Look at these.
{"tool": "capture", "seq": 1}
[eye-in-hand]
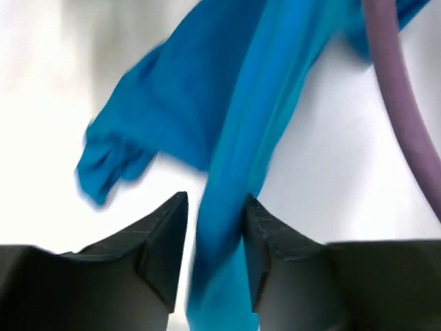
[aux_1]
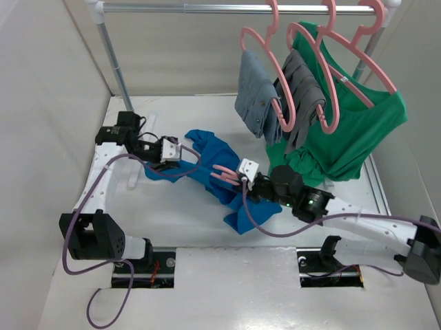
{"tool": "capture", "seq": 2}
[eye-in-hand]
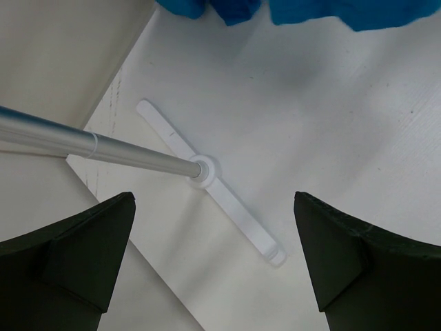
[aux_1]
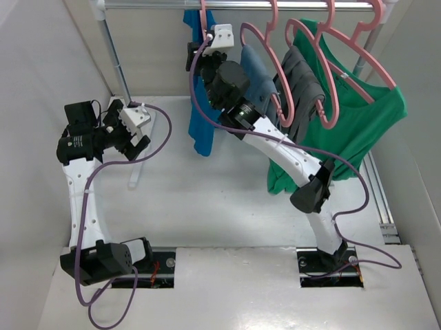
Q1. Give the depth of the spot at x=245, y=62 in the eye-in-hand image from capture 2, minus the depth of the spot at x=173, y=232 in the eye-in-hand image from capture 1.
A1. 33.9 cm.

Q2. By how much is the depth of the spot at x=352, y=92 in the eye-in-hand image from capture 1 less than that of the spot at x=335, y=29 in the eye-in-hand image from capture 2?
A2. 8.6 cm.

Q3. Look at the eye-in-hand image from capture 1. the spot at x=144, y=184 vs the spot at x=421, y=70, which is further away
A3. The spot at x=144, y=184.

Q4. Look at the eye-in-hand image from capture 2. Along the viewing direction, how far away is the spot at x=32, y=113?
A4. 51.8 cm.

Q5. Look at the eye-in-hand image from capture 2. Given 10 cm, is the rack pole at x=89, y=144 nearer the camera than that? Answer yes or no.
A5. No.

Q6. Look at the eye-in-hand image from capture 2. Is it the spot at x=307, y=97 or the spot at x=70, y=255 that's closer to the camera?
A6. The spot at x=70, y=255.

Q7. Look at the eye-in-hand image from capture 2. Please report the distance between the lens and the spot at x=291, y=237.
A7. 40.7 cm.

